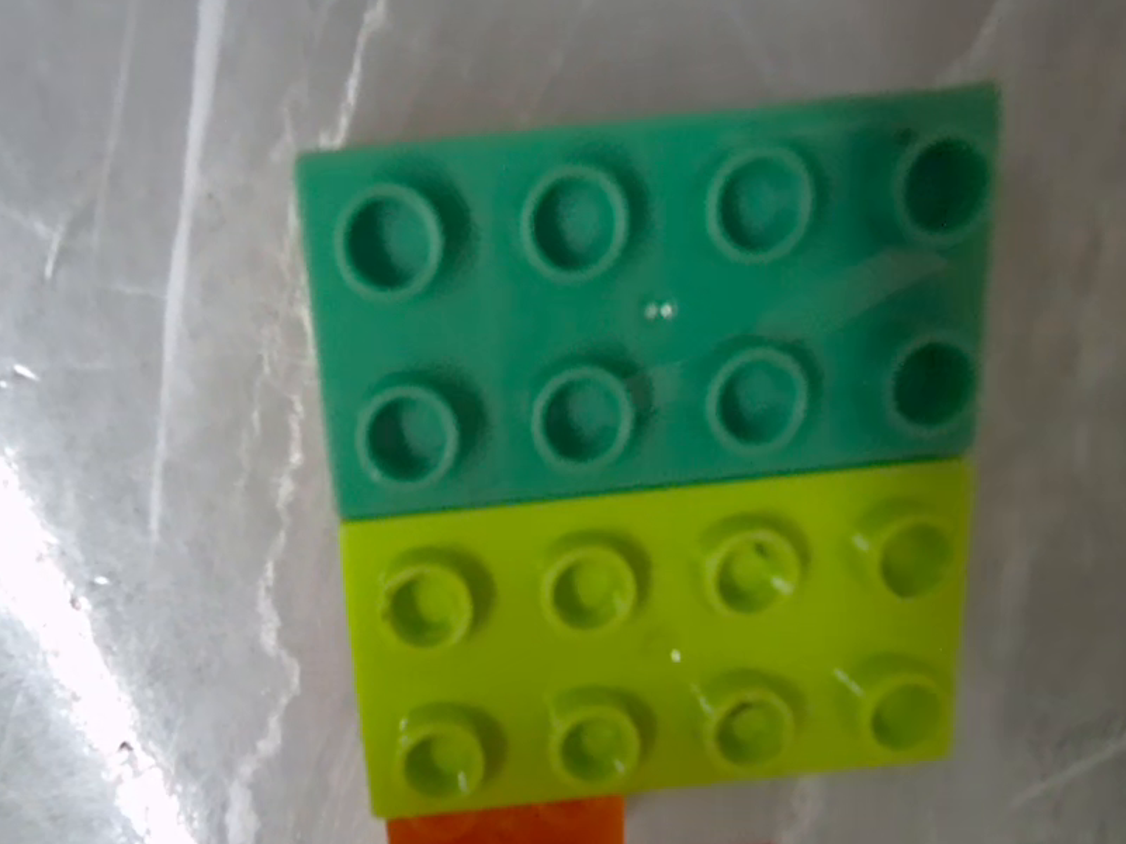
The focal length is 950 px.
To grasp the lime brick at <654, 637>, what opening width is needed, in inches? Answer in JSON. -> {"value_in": 1.2}
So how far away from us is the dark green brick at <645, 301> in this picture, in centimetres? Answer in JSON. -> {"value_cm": 8.7}
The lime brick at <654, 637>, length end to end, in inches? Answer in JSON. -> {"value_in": 2.5}
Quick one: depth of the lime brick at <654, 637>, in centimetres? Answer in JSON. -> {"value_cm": 9.6}
